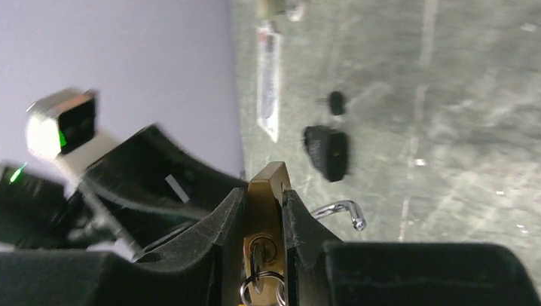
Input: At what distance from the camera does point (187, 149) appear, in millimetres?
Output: 750 millimetres
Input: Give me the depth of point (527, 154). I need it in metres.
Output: 0.188 metres
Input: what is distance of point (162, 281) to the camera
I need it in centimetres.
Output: 4.4 centimetres
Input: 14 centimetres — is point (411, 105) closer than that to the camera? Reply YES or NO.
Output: NO
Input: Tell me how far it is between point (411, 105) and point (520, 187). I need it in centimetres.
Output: 10.0 centimetres
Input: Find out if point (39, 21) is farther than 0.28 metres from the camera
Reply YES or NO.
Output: YES
